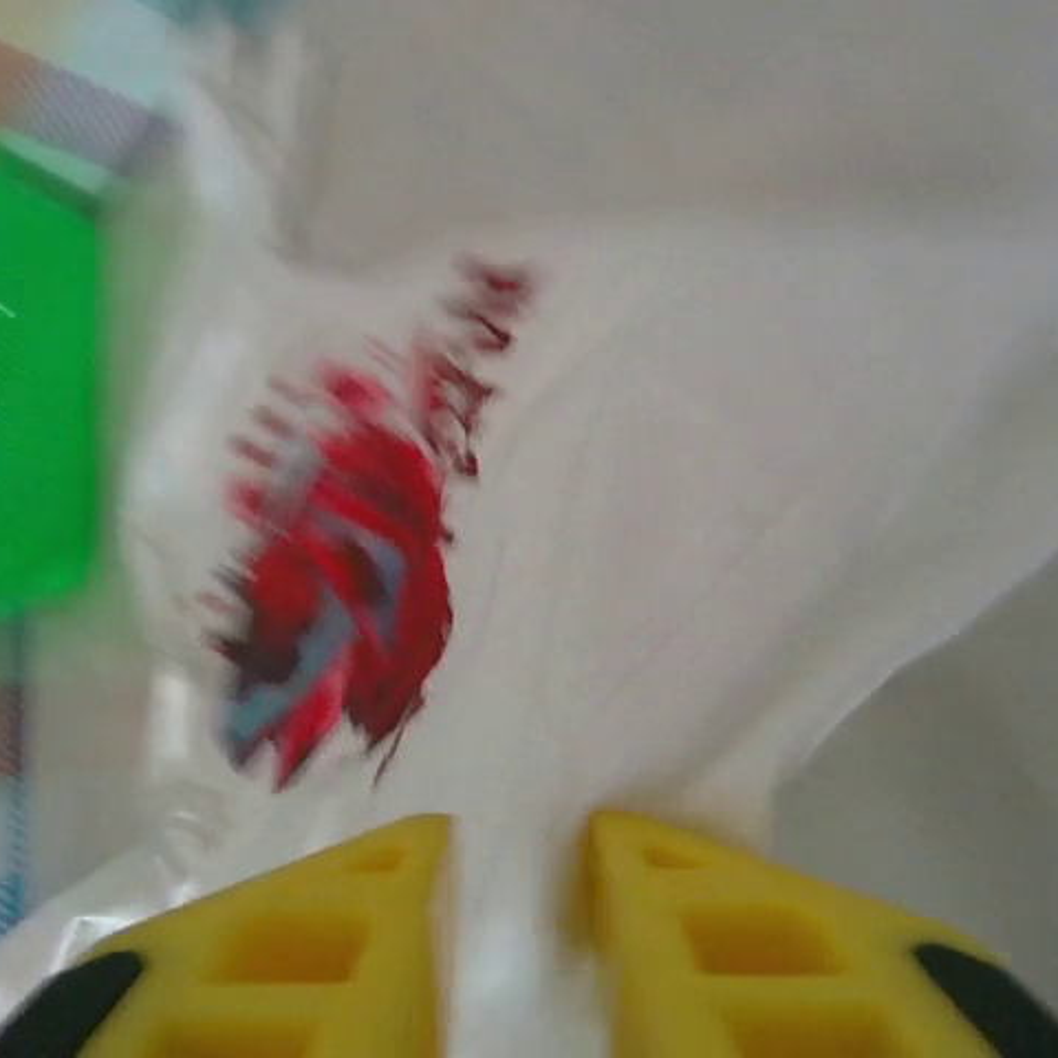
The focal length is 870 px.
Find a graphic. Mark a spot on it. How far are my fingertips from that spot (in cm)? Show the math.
Where the fingertips would meet: pixel (521, 858), depth ≈ 9.3 cm
Graphic: pixel (338, 589), depth ≈ 40.5 cm
Ahead = object depth - fingertip depth = 40.5 - 9.3 = 31.2 cm
Right of the fingertips ≈ -8.1 cm
Down from the fingertips ≈ -0.8 cm
Distance = sqrt(ahead^2 + right^2 + down^2) = sqrt(31.2^2 + (-8.1)^2 + (-0.8)^2) = 32.2 cm
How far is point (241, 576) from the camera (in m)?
0.478
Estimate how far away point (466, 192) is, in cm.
36.6
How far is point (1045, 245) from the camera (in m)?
0.205
